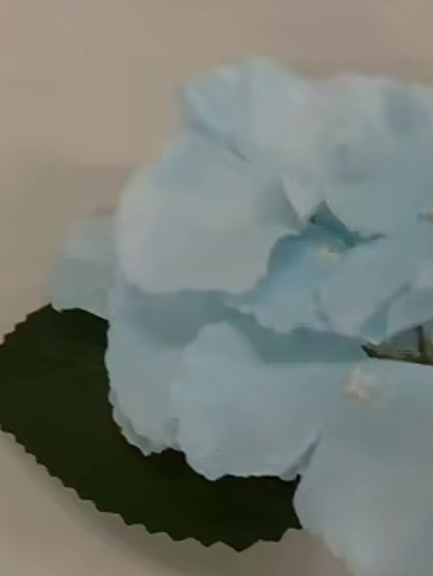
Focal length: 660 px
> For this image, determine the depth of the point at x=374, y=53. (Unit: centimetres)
21.5 centimetres
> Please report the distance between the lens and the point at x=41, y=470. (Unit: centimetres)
17.2 centimetres
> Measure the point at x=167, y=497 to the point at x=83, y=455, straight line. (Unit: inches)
1.0 inches
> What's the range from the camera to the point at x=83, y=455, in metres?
0.171 metres
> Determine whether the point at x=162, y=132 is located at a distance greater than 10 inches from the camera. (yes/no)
No
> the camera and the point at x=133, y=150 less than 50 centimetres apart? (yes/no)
Yes
